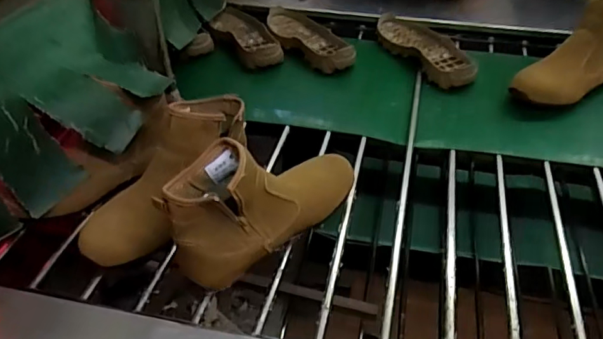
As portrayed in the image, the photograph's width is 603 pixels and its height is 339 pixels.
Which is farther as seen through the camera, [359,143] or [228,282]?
[359,143]

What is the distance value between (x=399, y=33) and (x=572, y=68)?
0.34 metres

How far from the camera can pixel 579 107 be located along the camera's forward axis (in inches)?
34.85

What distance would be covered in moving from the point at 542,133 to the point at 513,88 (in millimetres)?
90

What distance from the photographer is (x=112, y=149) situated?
0.92m

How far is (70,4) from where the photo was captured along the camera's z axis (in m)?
0.81

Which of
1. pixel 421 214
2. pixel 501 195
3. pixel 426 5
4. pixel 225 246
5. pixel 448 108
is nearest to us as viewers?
pixel 225 246

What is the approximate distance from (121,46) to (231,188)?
1.768 feet

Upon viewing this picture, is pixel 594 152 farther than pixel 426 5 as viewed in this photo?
No

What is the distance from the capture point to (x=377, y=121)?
33.50 inches

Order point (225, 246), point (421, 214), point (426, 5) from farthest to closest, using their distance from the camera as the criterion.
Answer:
point (426, 5) > point (421, 214) > point (225, 246)

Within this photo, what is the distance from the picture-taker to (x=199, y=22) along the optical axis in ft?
3.43

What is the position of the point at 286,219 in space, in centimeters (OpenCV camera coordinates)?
(-1.8, 6.0, 60.1)

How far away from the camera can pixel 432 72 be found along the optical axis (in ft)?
3.06

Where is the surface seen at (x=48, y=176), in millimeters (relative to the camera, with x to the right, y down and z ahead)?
(-420, 12, 830)

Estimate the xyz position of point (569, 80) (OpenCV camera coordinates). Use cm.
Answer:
(45.0, -15.0, 83.9)

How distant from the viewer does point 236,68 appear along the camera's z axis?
980mm

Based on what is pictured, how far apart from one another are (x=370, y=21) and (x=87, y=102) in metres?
0.61

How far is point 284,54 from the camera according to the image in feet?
3.27

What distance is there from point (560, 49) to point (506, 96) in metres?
0.12

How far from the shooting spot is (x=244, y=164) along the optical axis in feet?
1.72

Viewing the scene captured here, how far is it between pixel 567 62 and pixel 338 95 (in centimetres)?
39.5

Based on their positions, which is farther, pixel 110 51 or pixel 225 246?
pixel 110 51
